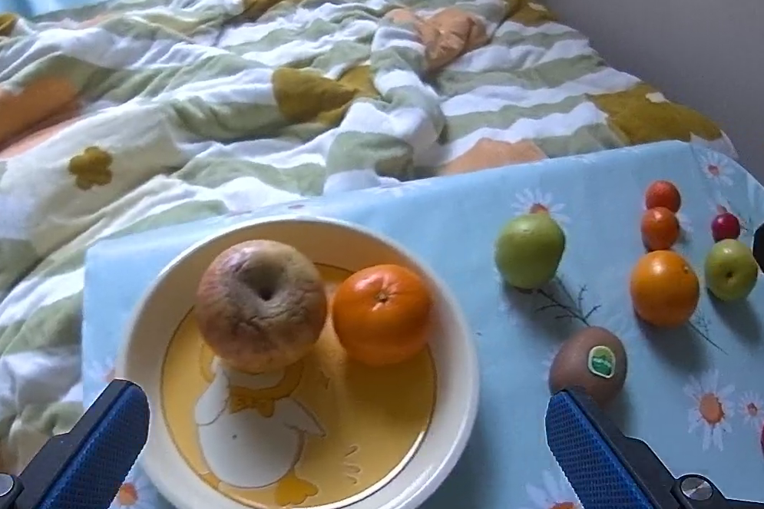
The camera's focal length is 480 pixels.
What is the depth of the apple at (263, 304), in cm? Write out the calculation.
Physical size ≈ 6.9 cm
Edges: (196, 318), (325, 292)
Size in the image = √((325 − 196)² + (318 − 292)²) = 132 px
Distance = focal length × physical size / size in the image = 480 × 6.9 / 132 = 25.1 cm
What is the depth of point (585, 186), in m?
0.395
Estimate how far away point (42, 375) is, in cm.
40.8
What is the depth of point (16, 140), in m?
0.602
